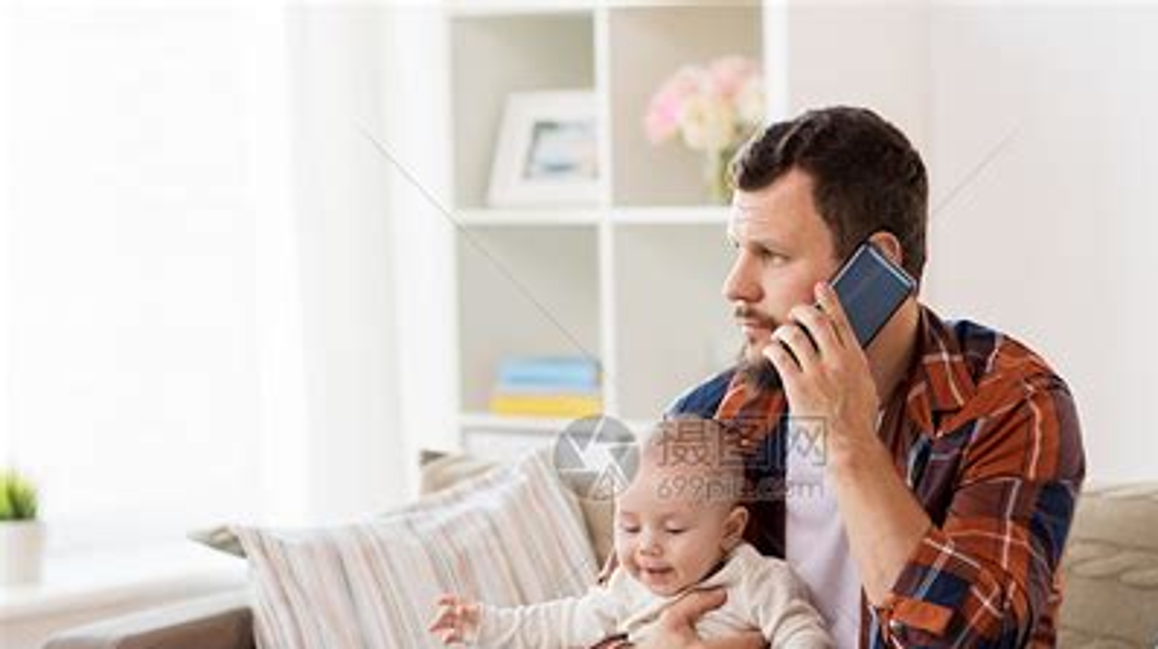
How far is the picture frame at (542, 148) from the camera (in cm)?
423.0
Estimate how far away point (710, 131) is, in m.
3.95
